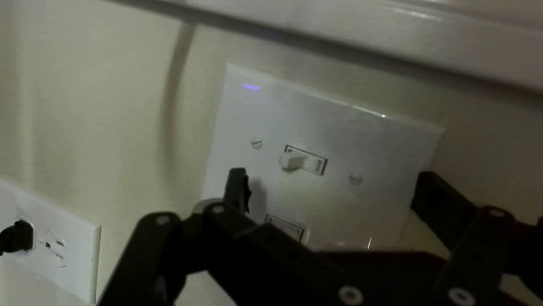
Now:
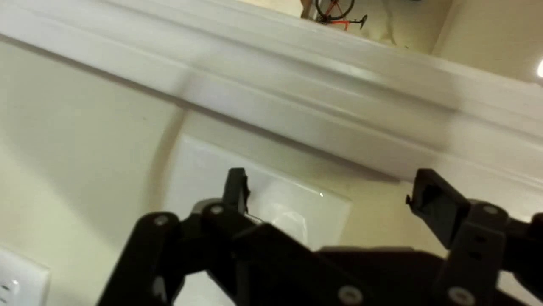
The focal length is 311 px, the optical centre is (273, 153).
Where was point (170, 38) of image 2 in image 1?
out of view
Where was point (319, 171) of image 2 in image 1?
[400, 94]
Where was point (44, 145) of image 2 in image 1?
[80, 92]
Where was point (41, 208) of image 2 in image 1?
[85, 161]
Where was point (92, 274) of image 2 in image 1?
hidden
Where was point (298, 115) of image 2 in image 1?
[375, 18]
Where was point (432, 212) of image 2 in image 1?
on the gripper
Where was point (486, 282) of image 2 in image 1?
on the gripper
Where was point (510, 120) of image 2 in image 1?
out of view
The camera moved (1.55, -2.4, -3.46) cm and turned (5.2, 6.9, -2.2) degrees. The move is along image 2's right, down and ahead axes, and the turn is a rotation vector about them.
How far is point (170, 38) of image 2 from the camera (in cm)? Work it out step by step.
Match in image 1: out of view, so can't triangulate
Depth ≈ 20.2 cm
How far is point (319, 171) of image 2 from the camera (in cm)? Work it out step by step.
Match in image 1: (400, 94)
Lens distortion: small
Corrected for the turn = (400, 94) rotated by (-5.2, -6.9, 2.2) degrees = (358, 129)
Parallax in y = 129 - 171 = -42 px
Pixels from centre = 129 - 153 = -24 px
Depth = (focal length · move down - pixels from centre · move ahead) / parallax = (311 · (-2.4) - (-24) · (-3.46)) / (-42) = (-746.4 - 83.04) / (-42) = -829.44 / (-42) = 19.7 cm
